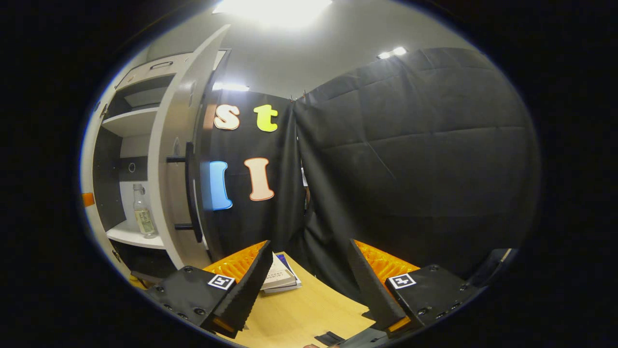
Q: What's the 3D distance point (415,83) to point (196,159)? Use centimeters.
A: 91.5 centimeters
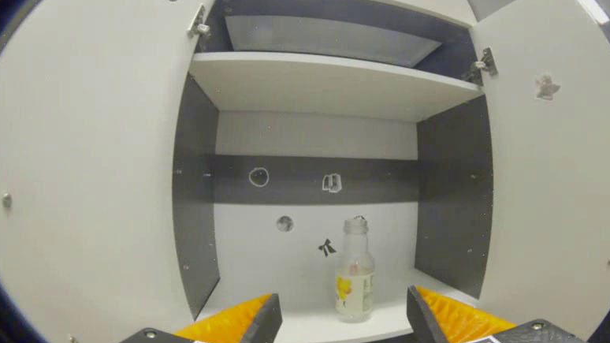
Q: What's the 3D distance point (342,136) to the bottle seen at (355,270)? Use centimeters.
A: 35.9 centimeters
